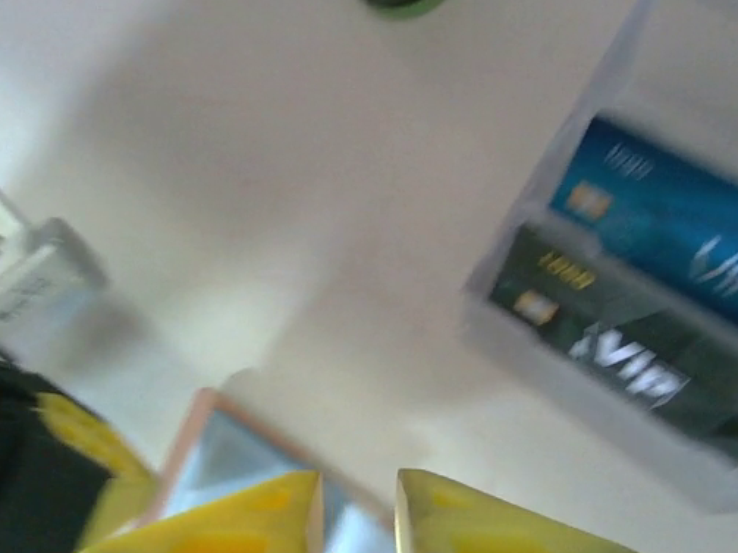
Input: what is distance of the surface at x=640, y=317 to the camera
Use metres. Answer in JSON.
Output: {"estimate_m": 0.171}
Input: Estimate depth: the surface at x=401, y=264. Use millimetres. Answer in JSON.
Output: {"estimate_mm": 236}
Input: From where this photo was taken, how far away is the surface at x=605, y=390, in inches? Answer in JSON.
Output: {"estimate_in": 8.0}
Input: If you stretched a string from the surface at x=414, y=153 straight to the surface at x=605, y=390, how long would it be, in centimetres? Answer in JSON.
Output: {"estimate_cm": 11.7}
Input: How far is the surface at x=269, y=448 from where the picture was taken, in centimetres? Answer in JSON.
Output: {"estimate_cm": 24.3}
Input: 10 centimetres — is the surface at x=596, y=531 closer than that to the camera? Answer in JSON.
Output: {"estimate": false}
